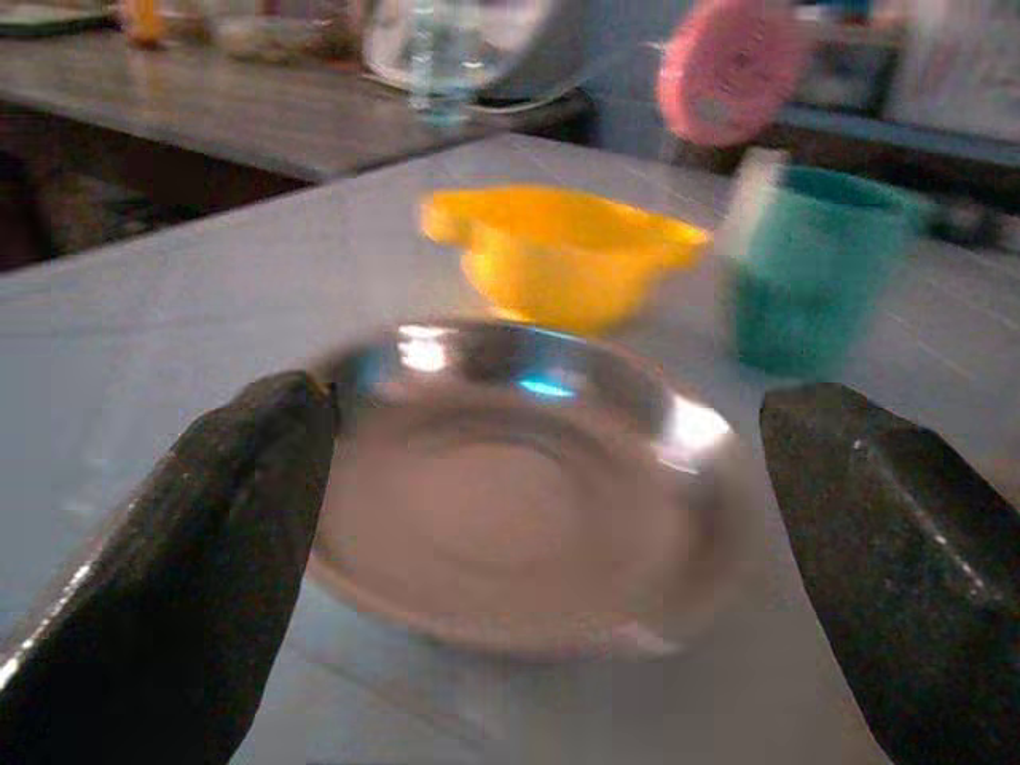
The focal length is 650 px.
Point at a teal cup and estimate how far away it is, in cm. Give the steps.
Pixel: (831, 235)
Opposite edges: (748, 239), (876, 301)
Size in pixels = √((876 − 748)² + (301 − 239)²) = 142 px
True size ≈ 6.2 cm
Depth = focal length × true size ÷ size in pixels = 650 × 6.2 ÷ 142 = 28.4 cm
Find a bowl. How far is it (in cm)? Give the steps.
Pixel: (564, 258)
Opposite edges: (423, 227), (656, 280)
Size in pixels = √((656 − 423)² + (280 − 227)²) = 239 px
True size ≈ 12.0 cm
Depth = focal length × true size ÷ size in pixels = 650 × 12.0 ÷ 239 = 32.6 cm
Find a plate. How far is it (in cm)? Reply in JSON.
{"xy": [533, 501], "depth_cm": 22.6}
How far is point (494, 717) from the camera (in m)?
0.15
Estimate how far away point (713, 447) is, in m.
0.23
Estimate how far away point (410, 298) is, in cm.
35.1
